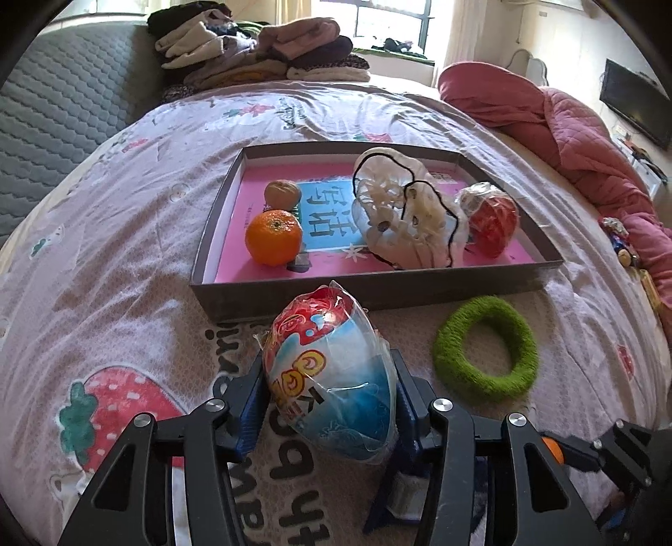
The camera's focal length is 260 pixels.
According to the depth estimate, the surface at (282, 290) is 5.6 inches from the camera.
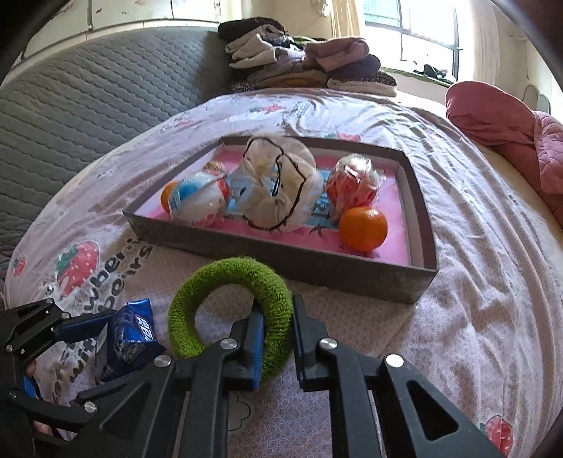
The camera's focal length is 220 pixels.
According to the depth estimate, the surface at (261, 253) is 5.9 inches from the camera.
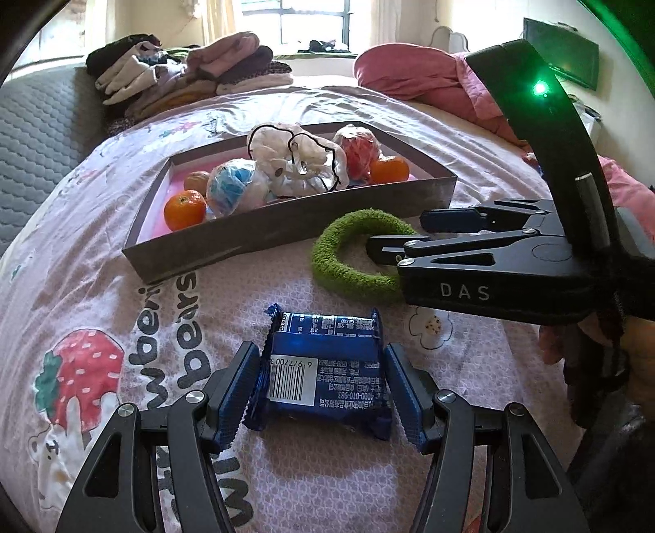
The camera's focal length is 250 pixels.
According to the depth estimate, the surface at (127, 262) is 7.2 inches from the camera.
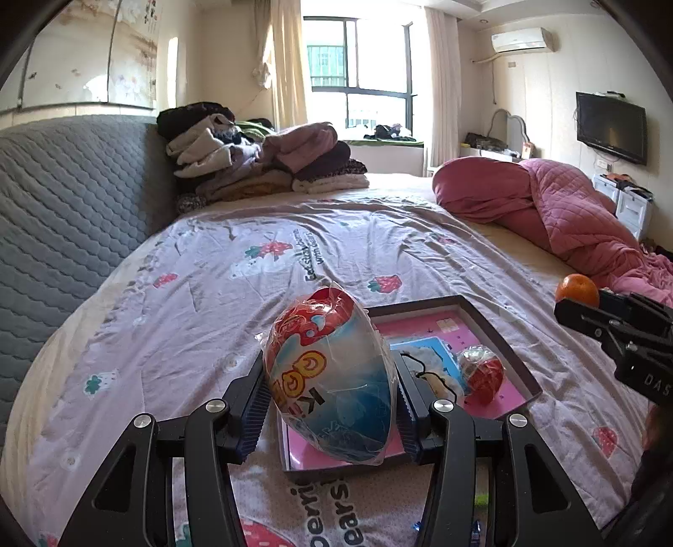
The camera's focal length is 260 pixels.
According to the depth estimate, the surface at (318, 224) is 28.7 inches from the camera.
